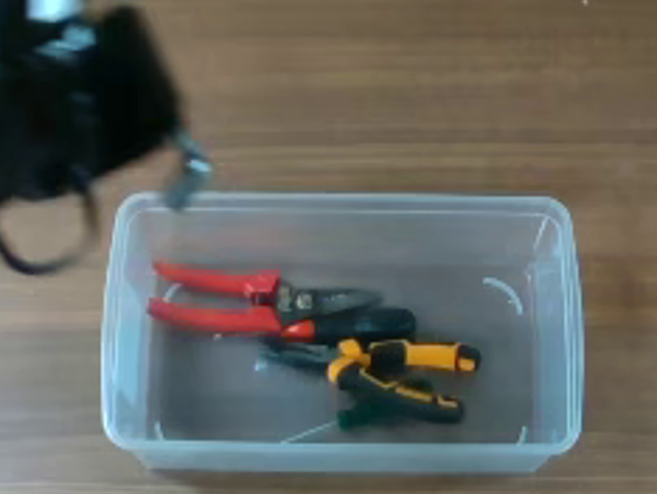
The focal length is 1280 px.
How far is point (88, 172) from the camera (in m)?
0.643
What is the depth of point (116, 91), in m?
0.624
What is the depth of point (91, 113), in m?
0.604
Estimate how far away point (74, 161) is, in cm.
61.5
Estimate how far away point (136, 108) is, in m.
0.623
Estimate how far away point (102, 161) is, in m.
0.638
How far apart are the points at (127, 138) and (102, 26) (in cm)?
5.4
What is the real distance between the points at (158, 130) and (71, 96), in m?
0.048
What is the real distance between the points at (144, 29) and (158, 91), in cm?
3.2
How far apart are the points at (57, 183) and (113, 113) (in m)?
0.054
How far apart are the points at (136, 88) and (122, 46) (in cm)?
2.1
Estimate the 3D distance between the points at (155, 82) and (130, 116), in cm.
2.2
